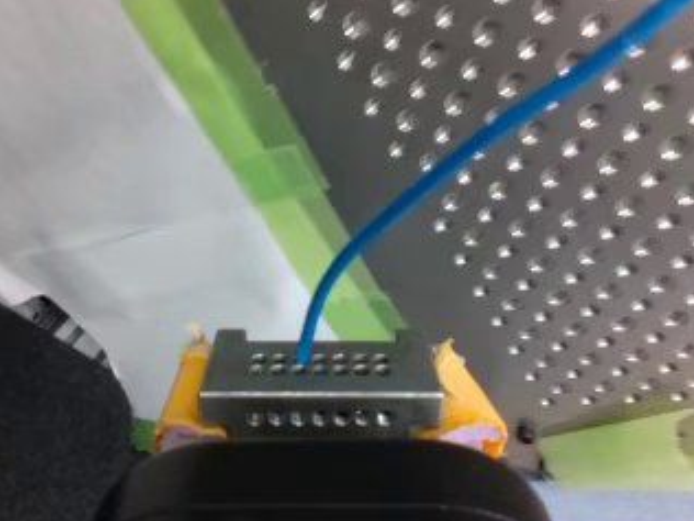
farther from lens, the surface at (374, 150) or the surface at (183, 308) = The surface at (183, 308).
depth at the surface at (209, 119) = 28 centimeters.
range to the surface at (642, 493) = 37 centimeters.
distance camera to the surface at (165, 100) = 29 centimeters.
